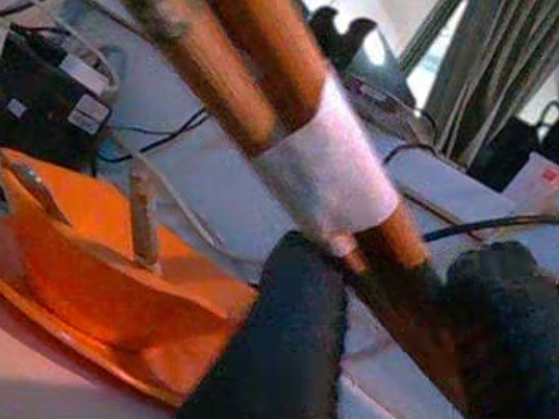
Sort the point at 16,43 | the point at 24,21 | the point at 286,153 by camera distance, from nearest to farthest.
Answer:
the point at 286,153 < the point at 16,43 < the point at 24,21

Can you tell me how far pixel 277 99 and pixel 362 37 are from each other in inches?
24.79

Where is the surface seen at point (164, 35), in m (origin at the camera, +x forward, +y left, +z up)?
(0.078, 0.013, 0.021)

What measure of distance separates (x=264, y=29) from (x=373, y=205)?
0.098ft

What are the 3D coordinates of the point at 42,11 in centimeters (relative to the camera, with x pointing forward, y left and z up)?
(81.0, 28.3, 23.8)

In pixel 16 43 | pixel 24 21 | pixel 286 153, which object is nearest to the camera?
pixel 286 153

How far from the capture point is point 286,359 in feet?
0.229

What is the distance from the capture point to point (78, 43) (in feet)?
2.614

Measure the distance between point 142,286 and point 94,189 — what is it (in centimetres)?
16.8

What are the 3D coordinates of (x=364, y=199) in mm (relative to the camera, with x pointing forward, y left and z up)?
(92, -13, 1)

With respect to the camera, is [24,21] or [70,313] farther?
[24,21]

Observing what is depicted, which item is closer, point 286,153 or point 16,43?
point 286,153

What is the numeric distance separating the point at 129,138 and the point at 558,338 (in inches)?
27.27

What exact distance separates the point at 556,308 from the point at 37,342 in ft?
1.010

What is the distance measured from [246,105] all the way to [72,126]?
647 mm

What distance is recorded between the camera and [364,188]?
0.092 metres

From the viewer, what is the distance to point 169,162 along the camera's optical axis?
0.695m

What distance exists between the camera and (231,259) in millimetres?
606

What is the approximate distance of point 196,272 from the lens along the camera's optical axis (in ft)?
1.565

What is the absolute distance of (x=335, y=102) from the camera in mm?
88

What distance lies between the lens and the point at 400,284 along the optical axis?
0.330ft

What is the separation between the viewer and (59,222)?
330 mm
